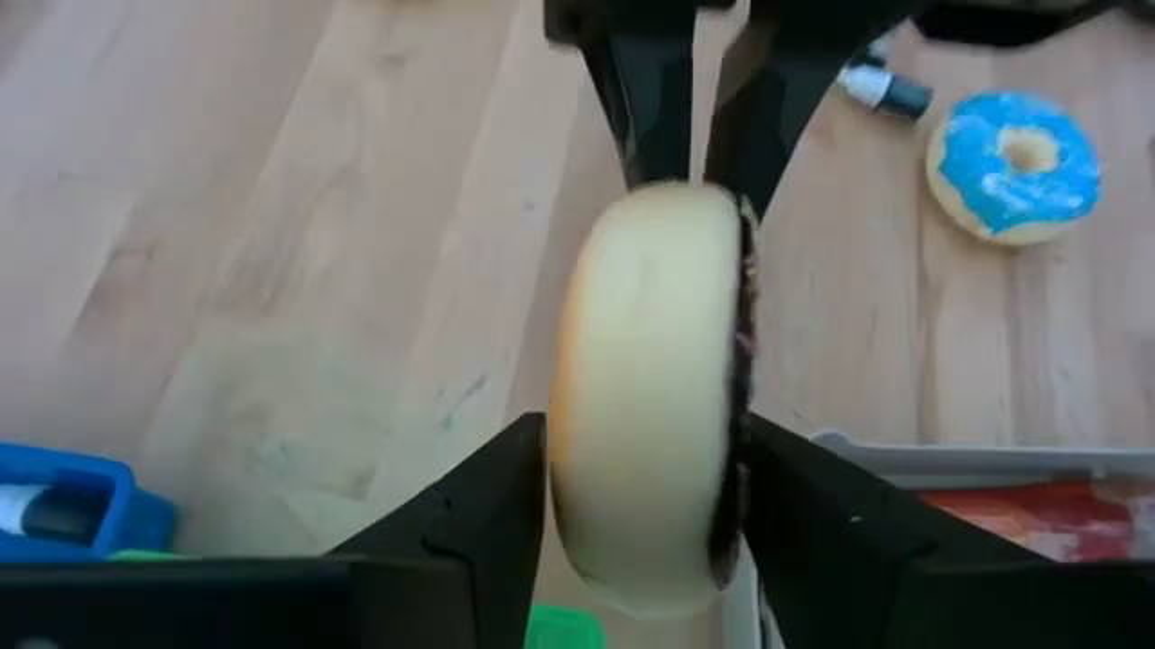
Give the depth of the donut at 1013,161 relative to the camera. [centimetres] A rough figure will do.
Around 29cm.
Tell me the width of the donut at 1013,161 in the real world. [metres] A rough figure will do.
Around 0.08m.
